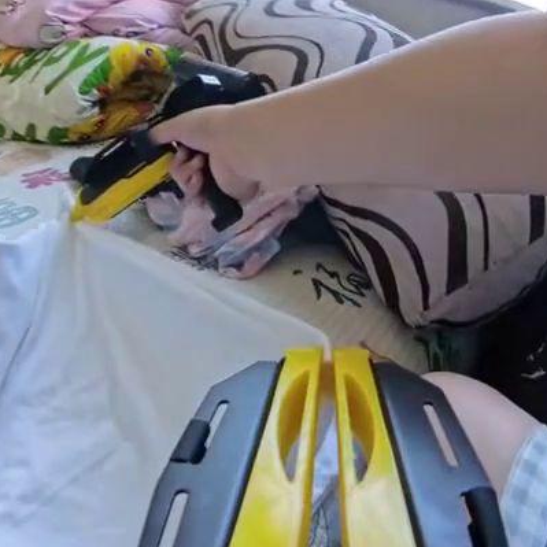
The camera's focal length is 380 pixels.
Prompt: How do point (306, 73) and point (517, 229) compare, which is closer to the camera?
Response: point (517, 229)

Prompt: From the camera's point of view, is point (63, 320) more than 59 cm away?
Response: No.

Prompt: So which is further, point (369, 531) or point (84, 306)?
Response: point (84, 306)

